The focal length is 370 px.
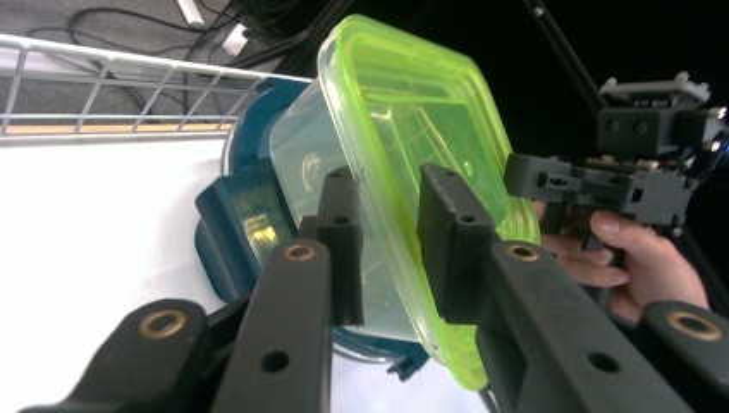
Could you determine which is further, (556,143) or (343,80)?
(556,143)

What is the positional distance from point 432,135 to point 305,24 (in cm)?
130.3

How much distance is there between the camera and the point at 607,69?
35.61 inches

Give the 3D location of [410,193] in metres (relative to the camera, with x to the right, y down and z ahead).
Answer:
(0.024, -0.007, 0.200)

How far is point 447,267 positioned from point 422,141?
0.126 meters

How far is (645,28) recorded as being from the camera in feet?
2.799

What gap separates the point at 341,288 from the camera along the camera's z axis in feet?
0.283

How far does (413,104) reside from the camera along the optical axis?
0.652 ft

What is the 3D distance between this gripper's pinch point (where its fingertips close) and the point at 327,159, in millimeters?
42

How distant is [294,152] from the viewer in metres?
0.150

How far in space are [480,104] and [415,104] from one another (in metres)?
0.038

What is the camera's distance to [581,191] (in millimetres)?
218

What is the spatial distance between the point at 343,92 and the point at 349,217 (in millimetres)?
45

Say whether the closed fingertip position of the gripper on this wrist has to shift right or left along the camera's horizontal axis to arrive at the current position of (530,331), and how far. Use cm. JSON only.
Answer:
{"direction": "right", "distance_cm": 2.0}

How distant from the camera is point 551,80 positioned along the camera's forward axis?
0.950 meters

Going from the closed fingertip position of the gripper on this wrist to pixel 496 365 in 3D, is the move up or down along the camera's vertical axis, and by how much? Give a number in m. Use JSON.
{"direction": "down", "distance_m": 0.037}

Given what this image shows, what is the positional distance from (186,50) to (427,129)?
1362mm

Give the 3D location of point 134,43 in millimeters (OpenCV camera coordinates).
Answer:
(-716, -508, 1153)

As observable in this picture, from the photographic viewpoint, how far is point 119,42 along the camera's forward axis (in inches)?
44.02

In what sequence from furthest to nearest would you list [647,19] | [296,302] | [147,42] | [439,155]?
[147,42], [647,19], [439,155], [296,302]

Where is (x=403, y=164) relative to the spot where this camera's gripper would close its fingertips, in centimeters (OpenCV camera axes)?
(1.6, -1.8, 9.1)

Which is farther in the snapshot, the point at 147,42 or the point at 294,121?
the point at 147,42

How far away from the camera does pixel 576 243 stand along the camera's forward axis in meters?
0.260

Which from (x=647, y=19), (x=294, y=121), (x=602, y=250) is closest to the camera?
(x=294, y=121)

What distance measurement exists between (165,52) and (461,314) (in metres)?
1.421

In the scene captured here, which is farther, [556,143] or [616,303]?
[556,143]

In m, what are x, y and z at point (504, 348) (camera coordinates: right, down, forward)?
(0.028, 0.028, 0.075)
